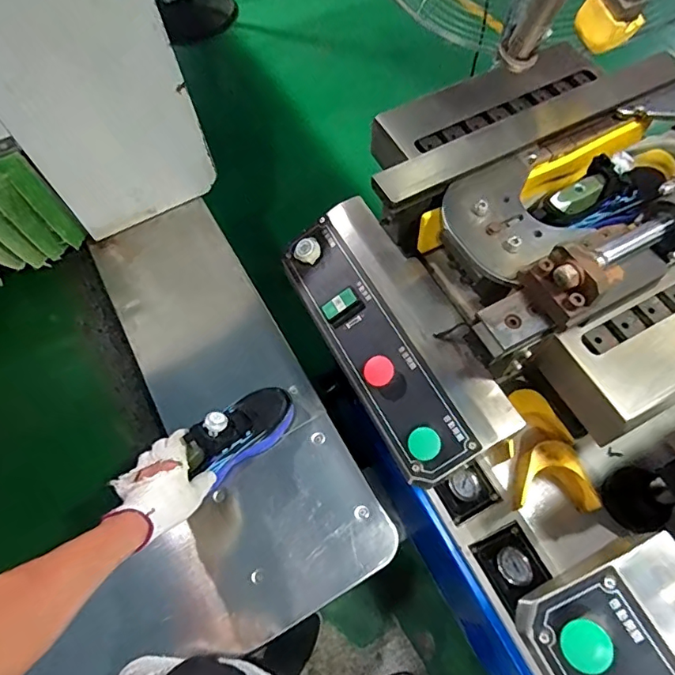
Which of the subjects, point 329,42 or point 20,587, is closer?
point 20,587

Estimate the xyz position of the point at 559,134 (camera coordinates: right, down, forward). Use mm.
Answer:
(314, -286, 701)

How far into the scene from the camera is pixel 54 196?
0.867 metres

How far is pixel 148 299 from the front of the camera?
35.94 inches

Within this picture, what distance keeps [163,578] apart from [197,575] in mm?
48

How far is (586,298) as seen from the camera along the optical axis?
51.1 centimetres

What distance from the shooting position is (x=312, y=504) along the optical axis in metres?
0.749

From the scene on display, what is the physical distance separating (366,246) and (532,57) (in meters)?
0.315

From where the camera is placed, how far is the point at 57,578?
1.563ft

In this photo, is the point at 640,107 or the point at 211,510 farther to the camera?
the point at 211,510

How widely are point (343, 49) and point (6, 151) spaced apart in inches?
64.78

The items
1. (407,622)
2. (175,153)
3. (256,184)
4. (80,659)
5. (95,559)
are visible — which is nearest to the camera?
(95,559)

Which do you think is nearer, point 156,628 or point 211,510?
point 156,628

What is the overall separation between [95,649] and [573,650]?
0.596 metres

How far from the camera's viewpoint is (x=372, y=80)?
1987 millimetres

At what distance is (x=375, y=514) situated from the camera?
2.403ft

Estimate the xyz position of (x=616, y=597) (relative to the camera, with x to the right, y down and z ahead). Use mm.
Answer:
(244, 228, 438)

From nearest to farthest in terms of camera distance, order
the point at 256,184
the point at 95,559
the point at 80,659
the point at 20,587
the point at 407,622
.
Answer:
1. the point at 20,587
2. the point at 95,559
3. the point at 80,659
4. the point at 407,622
5. the point at 256,184

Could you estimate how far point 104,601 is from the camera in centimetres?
69.9

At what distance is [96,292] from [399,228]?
0.604m

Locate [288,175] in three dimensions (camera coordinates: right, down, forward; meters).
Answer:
(-0.192, -0.630, 1.946)

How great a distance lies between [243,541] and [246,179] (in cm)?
150.6

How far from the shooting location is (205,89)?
6.175 ft
